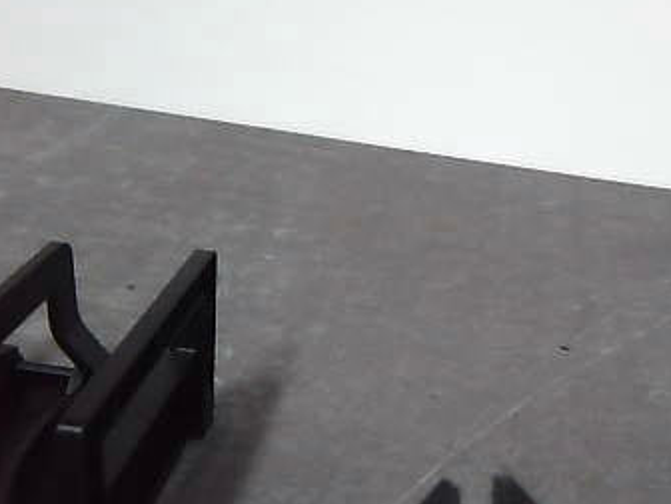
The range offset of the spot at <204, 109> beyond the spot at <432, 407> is 13.7 inches.
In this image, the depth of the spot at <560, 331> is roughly 18.7 inches.
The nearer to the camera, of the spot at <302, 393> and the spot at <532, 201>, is the spot at <302, 393>.
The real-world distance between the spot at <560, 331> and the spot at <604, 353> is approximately 1.1 inches.
